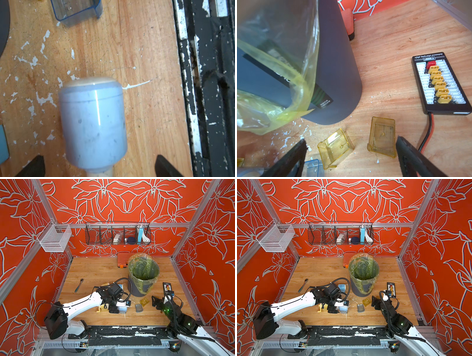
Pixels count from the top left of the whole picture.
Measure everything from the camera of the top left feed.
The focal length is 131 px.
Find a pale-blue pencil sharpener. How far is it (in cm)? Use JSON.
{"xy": [93, 124], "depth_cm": 9.2}
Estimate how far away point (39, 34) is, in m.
0.184
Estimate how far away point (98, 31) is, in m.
0.176
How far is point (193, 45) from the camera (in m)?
0.168
